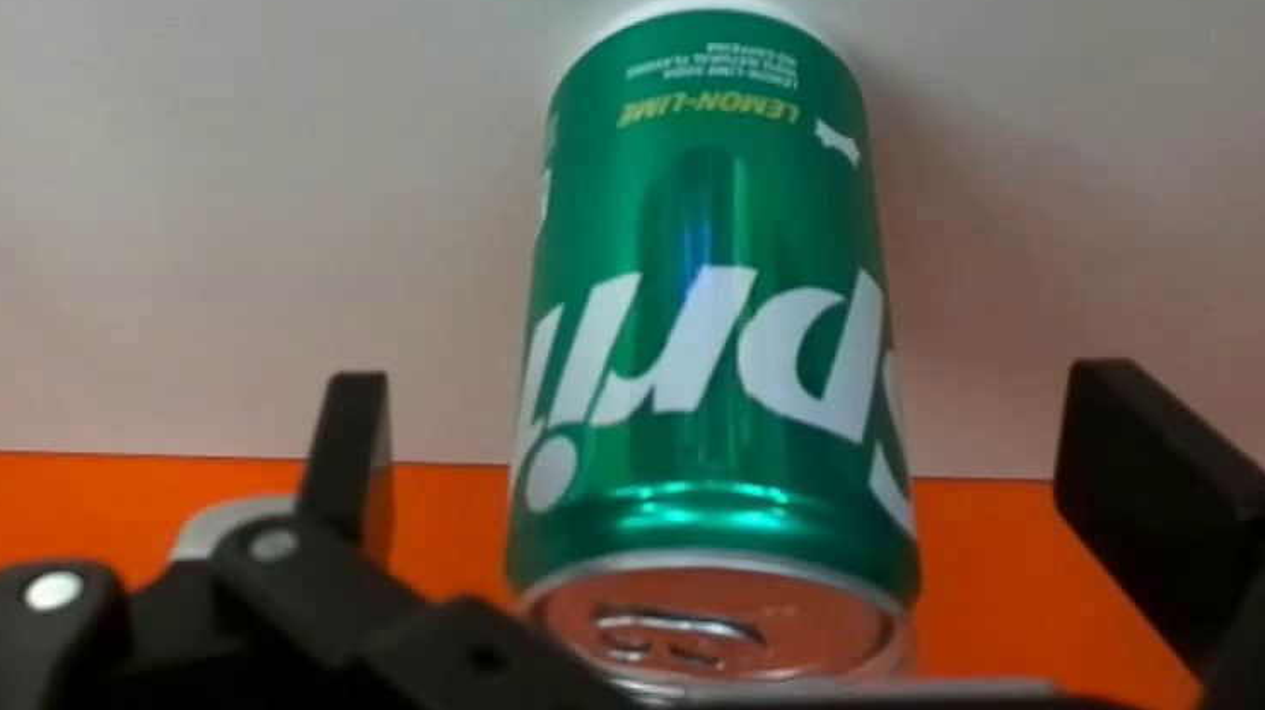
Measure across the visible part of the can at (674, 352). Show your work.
True size ≈ 5.4 cm
Edges: (523, 369), (889, 328)
Size in the image = sqrt((889 - 523)^2 + (369 - 328)^2) = 368 px
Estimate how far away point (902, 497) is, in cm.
16.6
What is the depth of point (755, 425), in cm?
16.0
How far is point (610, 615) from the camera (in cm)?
16.3
